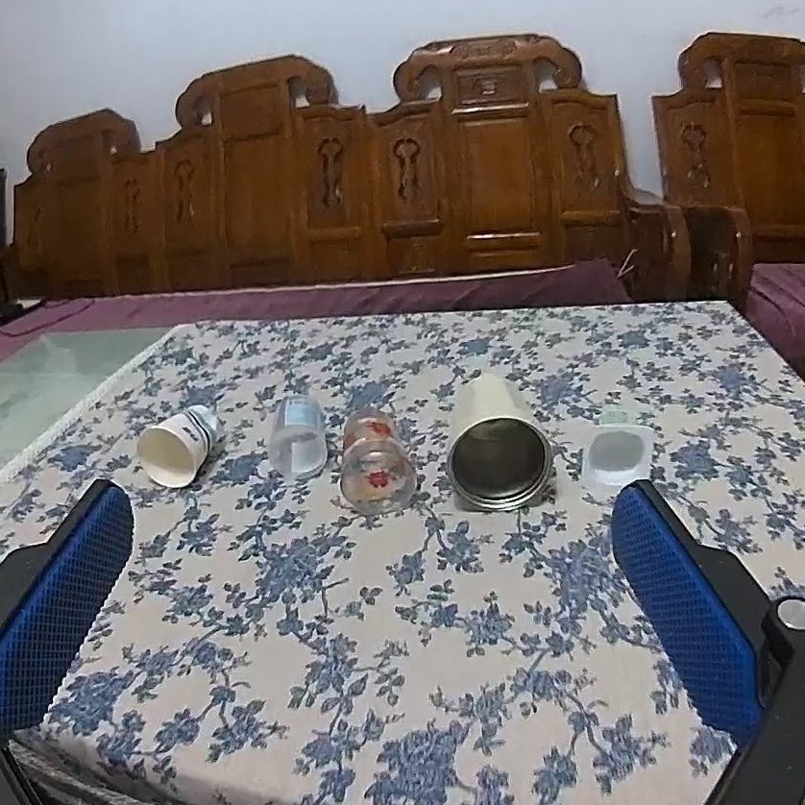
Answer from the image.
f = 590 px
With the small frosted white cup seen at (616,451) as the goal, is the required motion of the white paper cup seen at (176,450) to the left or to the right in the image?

right

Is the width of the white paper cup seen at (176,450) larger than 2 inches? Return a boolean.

true

